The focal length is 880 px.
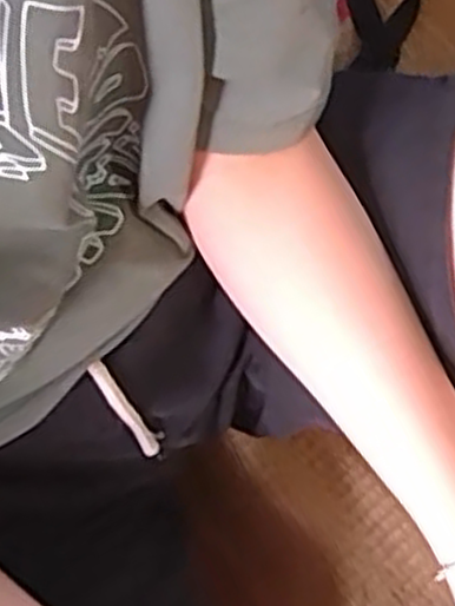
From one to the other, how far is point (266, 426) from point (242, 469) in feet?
0.433

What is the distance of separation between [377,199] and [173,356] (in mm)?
117

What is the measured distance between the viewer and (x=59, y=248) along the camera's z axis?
336 mm

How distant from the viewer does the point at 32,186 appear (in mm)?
308

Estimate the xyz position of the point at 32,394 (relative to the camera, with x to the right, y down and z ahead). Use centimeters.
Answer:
(-8.0, 3.6, 38.8)

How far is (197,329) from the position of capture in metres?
0.418

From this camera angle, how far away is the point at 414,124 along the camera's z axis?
0.400 m

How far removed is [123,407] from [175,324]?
0.137 ft

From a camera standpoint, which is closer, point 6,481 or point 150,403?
point 150,403

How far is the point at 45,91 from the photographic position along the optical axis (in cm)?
27.6

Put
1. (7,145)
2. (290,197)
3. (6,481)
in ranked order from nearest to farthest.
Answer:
(7,145)
(290,197)
(6,481)

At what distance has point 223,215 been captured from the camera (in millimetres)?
385

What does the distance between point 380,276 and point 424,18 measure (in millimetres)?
417

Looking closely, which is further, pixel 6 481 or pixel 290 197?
pixel 6 481

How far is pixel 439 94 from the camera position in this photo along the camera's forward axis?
1.313ft

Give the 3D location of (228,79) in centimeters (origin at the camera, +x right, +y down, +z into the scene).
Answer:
(0.0, -8.2, 31.9)

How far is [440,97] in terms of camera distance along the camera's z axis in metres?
0.399

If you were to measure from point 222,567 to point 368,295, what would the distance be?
1.018 feet

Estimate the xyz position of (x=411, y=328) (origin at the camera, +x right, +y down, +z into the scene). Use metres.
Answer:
(0.081, 0.011, 0.386)

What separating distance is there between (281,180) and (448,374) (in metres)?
0.112

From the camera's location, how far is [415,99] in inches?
16.05

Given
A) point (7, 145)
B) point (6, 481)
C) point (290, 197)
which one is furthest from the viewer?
point (6, 481)
